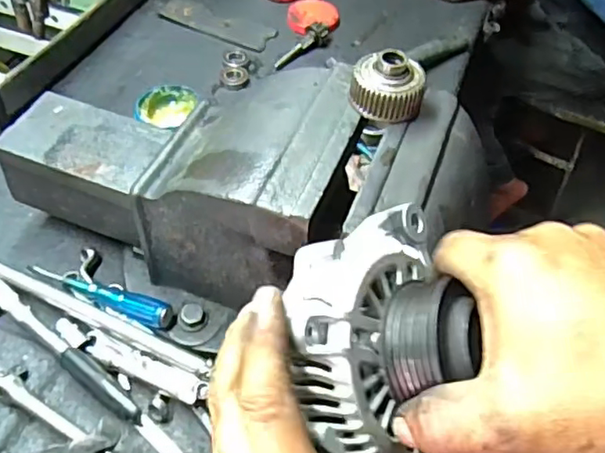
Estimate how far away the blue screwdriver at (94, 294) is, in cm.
66.7
